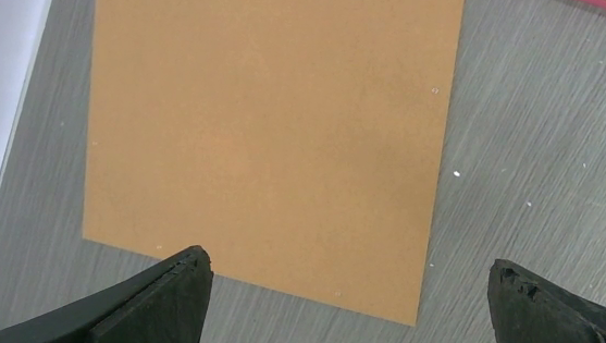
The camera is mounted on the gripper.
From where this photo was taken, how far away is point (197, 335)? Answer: roughly 140 mm
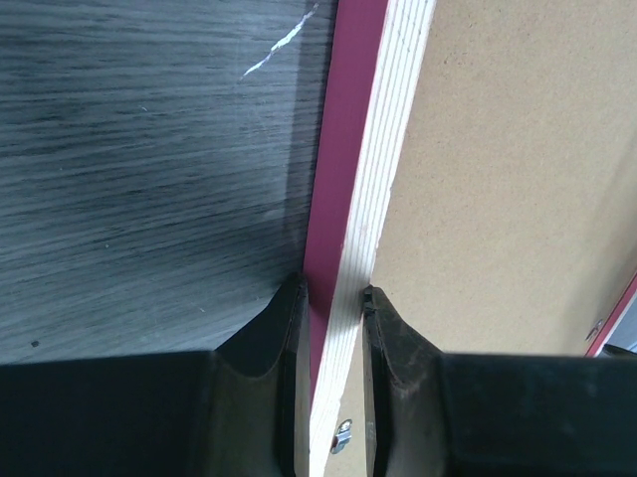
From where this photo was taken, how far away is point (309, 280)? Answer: roughly 151 mm
